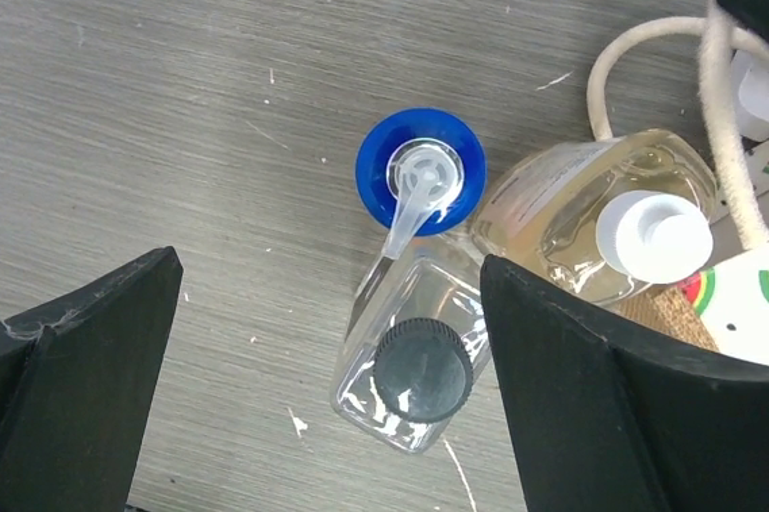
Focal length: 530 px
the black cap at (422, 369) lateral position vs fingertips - 32 millimetres right
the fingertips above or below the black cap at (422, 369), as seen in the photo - above
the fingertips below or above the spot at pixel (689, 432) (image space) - above
